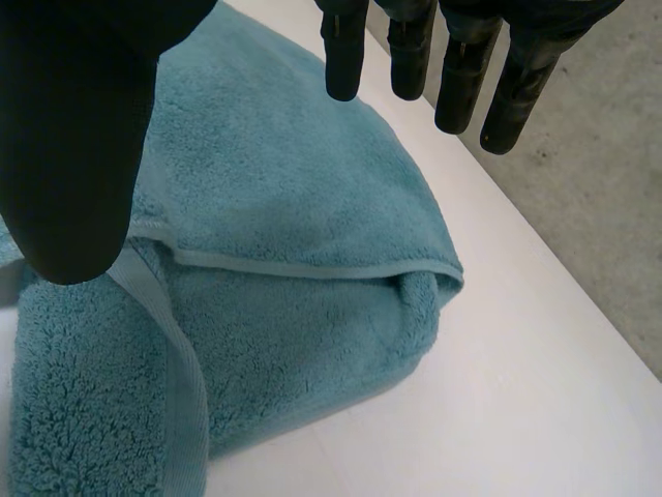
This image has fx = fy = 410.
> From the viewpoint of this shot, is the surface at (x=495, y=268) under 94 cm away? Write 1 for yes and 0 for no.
1
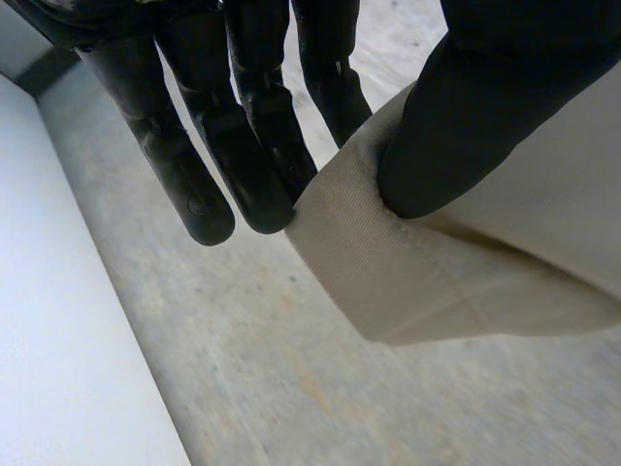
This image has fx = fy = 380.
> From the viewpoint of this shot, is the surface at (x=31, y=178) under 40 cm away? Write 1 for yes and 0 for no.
0
